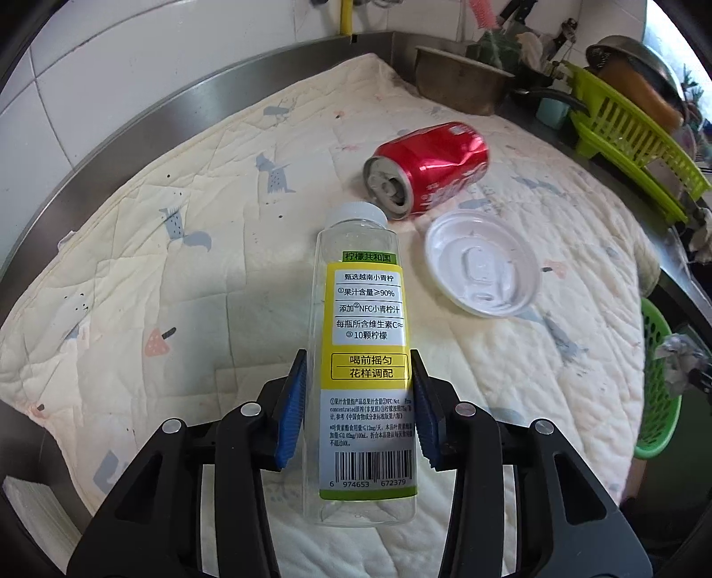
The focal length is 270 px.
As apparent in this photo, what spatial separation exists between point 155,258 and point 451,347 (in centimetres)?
25.5

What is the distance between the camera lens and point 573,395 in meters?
0.14

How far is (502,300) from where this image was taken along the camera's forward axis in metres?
0.18

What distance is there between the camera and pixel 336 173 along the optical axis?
0.847 ft

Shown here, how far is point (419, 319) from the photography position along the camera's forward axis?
0.18m

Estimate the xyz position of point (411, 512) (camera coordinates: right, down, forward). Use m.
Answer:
(0.030, 0.127, 0.113)

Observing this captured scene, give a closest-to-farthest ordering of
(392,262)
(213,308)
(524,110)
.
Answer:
1. (392,262)
2. (213,308)
3. (524,110)

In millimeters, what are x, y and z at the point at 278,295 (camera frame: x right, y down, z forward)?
(-56, 6, 185)

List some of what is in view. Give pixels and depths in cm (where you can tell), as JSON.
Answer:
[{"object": "steel counter", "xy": [133, 134]}, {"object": "clear plastic bottle", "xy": [365, 347]}, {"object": "metal pot", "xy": [459, 80], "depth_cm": 32.4}, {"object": "white plastic cup lid", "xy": [483, 262], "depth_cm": 20.3}, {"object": "green mesh basket", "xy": [659, 378]}, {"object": "lime-green dish rack", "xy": [632, 134]}]

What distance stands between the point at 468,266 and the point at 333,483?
0.17 metres

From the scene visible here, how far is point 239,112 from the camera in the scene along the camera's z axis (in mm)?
238

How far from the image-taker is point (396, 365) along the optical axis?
10.2cm

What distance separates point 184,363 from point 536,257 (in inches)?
11.57

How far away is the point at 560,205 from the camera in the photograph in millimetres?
251

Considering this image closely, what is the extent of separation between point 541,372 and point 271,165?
315 mm

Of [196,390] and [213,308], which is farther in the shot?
[213,308]

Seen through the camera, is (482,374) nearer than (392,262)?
No

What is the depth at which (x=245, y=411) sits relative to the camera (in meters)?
0.07
